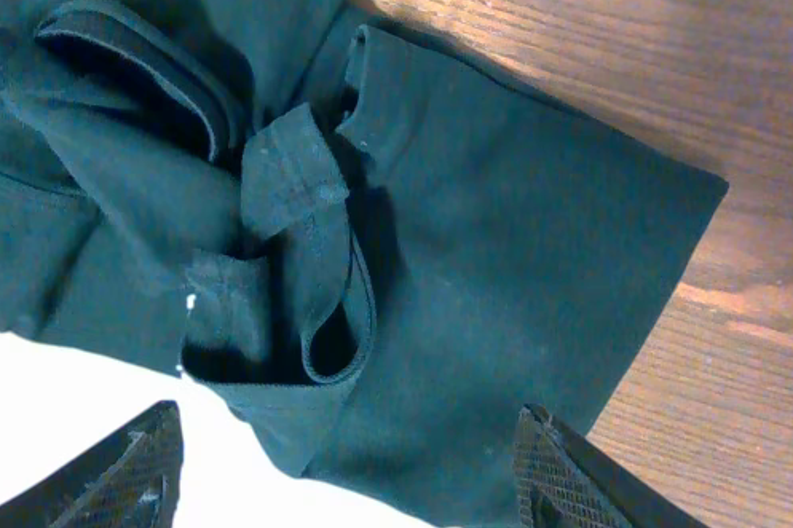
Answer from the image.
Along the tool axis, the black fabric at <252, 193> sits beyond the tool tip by 0.124 meters.
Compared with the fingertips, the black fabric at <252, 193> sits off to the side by 0.039 meters to the left.
